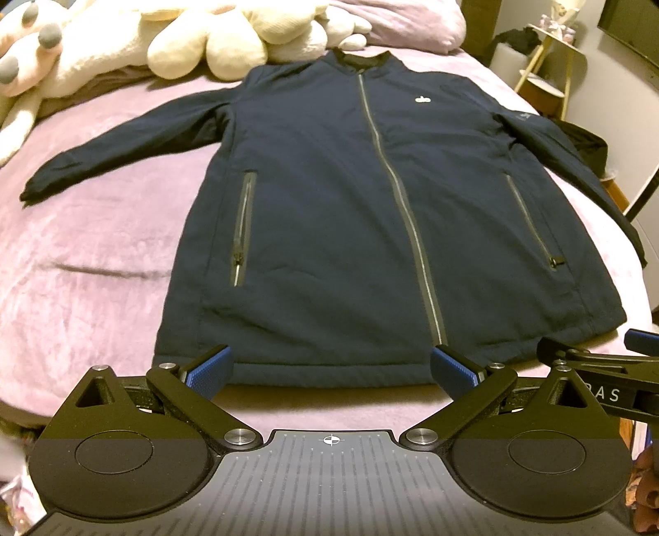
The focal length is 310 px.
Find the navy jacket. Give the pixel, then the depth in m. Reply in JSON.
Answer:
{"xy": [350, 205], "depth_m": 0.339}

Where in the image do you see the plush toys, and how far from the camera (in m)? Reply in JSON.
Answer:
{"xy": [197, 45], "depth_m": 0.556}

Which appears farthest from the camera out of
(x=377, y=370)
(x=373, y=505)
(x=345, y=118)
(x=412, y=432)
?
(x=345, y=118)

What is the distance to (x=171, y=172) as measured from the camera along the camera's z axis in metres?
0.403

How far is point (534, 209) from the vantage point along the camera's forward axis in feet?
1.148

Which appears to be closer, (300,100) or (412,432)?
(412,432)

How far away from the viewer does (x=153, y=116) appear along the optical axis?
1.550 feet

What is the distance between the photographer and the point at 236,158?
0.369m

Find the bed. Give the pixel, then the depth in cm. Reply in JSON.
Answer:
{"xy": [82, 256], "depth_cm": 31.2}

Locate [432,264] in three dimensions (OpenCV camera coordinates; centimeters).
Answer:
(10.4, -0.8, 30.3)

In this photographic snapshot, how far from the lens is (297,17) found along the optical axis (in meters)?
0.534

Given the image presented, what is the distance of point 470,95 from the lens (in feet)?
1.704

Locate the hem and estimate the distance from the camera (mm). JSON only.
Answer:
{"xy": [329, 373], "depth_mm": 243}

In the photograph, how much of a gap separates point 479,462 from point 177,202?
1.365 ft

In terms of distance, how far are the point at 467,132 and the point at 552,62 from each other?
231.2 centimetres

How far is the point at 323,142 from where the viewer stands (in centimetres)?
41.0

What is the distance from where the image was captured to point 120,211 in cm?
35.6

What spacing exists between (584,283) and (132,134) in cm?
74.3

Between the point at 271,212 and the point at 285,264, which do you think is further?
the point at 271,212

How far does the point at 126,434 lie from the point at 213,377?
5.5 cm

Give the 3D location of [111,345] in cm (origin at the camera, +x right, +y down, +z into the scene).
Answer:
(-23.1, 7.7, 25.8)
